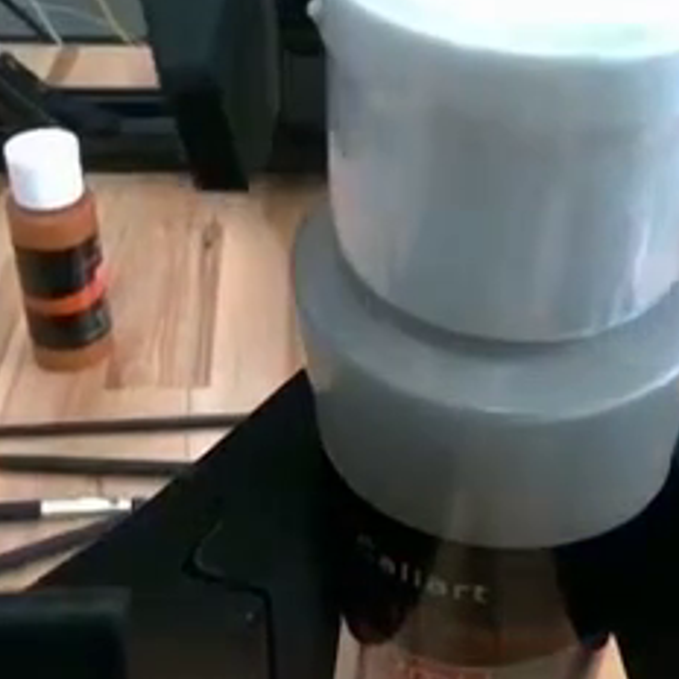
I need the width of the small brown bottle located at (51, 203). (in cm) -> Approximately 3.1 centimetres.
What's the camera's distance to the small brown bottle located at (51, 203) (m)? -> That's 0.360 metres.
